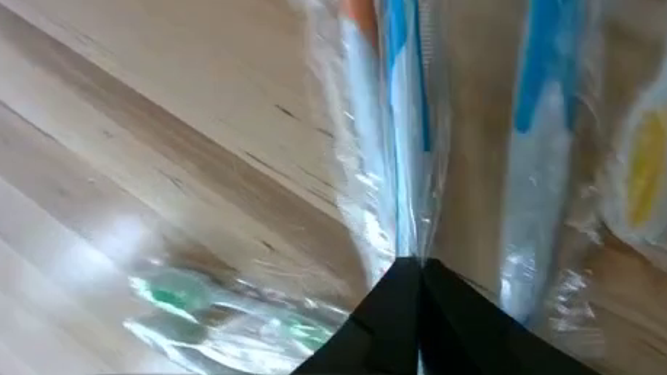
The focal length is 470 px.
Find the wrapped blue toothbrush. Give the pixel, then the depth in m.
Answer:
(409,224), 0.127 m

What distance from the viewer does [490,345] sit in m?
0.065

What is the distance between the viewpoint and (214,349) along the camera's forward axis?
0.621 ft

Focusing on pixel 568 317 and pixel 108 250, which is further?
pixel 108 250

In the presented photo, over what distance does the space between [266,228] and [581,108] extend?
0.346 ft

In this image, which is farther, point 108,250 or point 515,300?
point 108,250

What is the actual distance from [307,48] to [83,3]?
95 millimetres

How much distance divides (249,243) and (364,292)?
1.85 inches

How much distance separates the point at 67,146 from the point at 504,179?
182 mm

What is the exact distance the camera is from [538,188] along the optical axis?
0.358 ft

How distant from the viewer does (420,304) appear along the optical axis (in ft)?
0.280

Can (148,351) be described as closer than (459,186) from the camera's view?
No

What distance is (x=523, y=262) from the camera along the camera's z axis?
0.116 m

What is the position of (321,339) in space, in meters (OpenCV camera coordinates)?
(-0.004, 0.052, 0.161)

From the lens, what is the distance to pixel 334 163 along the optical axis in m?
0.141

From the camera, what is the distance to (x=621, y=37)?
9.4 cm

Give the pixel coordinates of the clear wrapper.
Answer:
(375,173)

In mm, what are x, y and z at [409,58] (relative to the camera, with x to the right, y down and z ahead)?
(19, -32, 116)

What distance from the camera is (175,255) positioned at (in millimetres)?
195
